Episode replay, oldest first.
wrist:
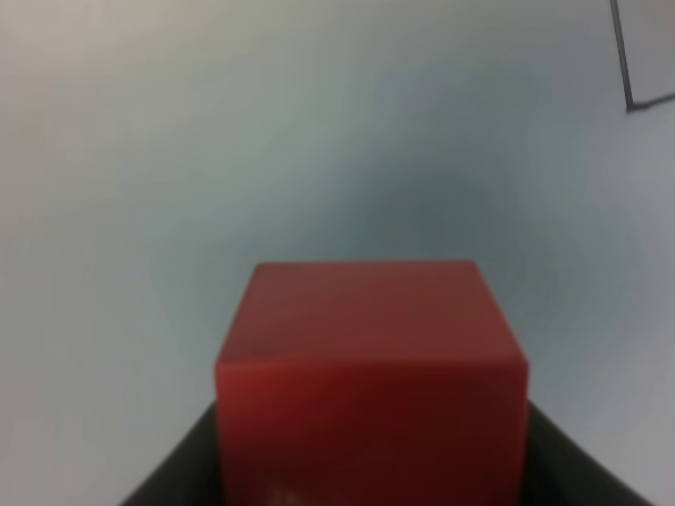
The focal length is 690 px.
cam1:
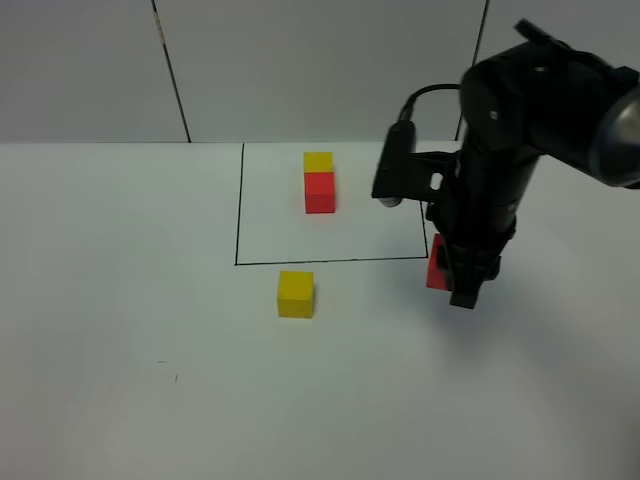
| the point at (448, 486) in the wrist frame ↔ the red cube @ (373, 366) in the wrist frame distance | 2.3 cm. |
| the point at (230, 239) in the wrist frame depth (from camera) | 23.2 cm. |
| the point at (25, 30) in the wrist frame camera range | 20.4 cm. |
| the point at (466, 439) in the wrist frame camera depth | 10.3 cm. |
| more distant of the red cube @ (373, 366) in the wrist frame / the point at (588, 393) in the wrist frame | The point at (588, 393) in the wrist frame. |
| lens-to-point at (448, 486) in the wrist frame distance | 10.5 cm. |
